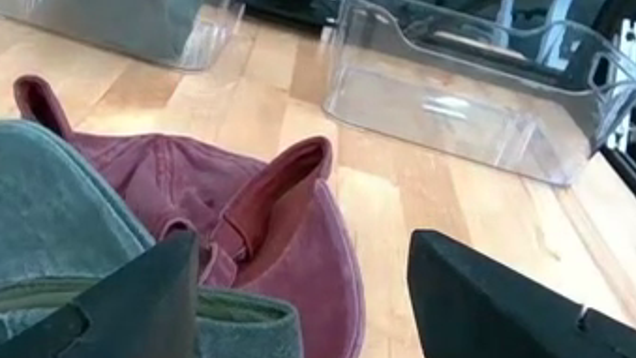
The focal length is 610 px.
Input: From where this photo was taken, how far away is the surface at (254, 122)? Report lengths in inches.
Output: Somewhere near 19.0 inches.
Input: Between the surface at (438, 124) and the surface at (122, 272), which is nearer the lens?
Output: The surface at (122, 272) is in front.
Input: Which is closest to the camera between the surface at (124, 312) and the surface at (156, 14)?
Output: That would be the surface at (124, 312).
Input: how far apart the surface at (254, 122) and the surface at (182, 135)
Report lengths in inches.
Output: 3.4 inches or so.
Input: Figure out whether the surface at (151, 255) or the surface at (182, 135) is nearer the camera.
Output: The surface at (151, 255) sits closer.
